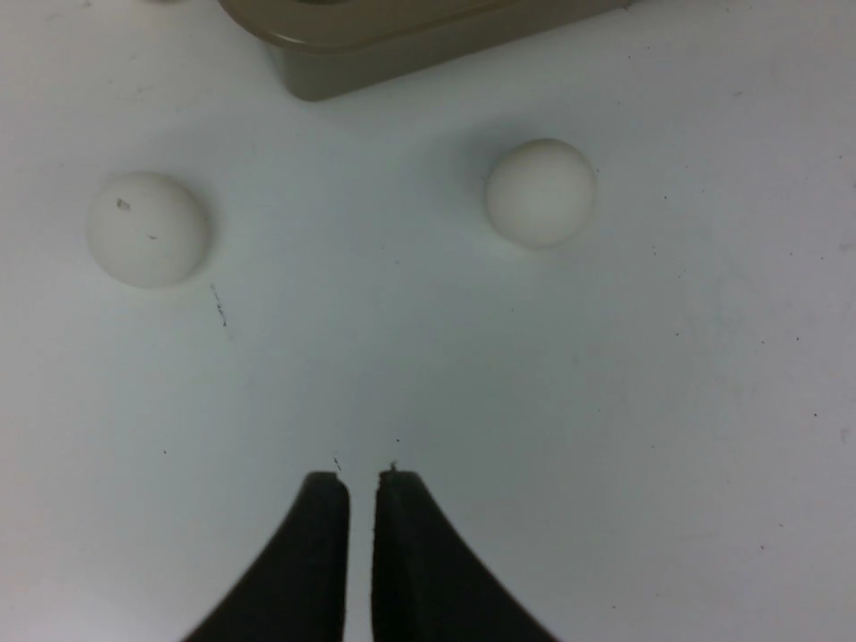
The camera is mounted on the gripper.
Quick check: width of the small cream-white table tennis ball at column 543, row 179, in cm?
4.0 cm
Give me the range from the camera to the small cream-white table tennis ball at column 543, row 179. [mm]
288 mm
